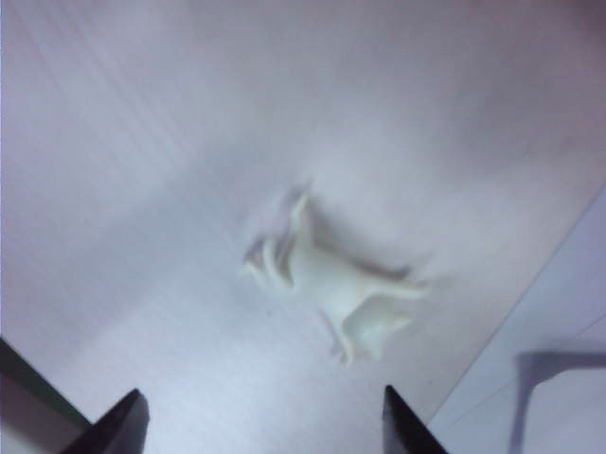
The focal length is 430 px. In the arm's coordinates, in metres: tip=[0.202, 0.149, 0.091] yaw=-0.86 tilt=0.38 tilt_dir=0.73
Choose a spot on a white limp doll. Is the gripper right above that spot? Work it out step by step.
White limp doll: at (332, 283)
Spot straight below the gripper: (288, 295)
Gap right in the image ≈ 0.016 m
Gap up in the image ≈ 0.005 m
Image right, in the arm's axes = (cos(yaw), sin(yaw)) = (cos(-0.86), sin(-0.86)) = (0.652, -0.758)
Image up, in the arm's axes = (-sin(yaw), cos(yaw)) = (0.758, 0.652)
Move = gap right × image right + gap up × image up = 0.016 × (0.652, -0.758) + 0.005 × (0.758, 0.652) = (0.014, -0.009) m
New position = tip + move = (0.202, 0.149) + (0.014, -0.009) = (0.216, 0.140) m
Length of the move = √(0.014² + (-0.009)²) = 0.017 m
Lined up (within 0.02 m)? 0.017 < 0.02, so yes
